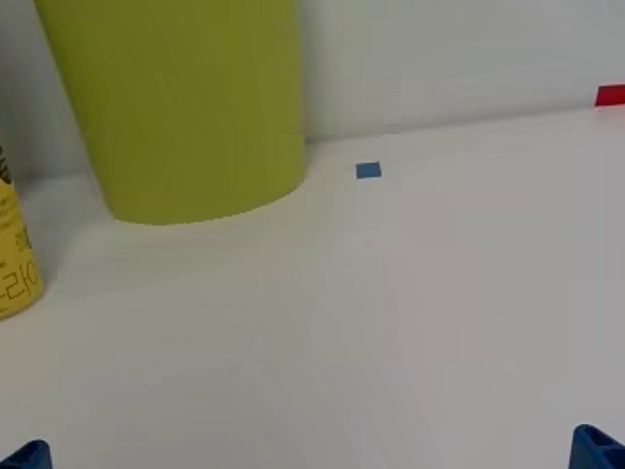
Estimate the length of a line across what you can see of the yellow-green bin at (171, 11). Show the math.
Physical size ~ 16.7 cm
Edge pixels: (49, 38), (298, 25)
Size in pixels = sqrt((298 - 49)**2 + (38 - 25)**2) = 249 px
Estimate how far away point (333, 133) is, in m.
0.646
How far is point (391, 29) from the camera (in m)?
0.607
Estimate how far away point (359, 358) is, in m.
0.303
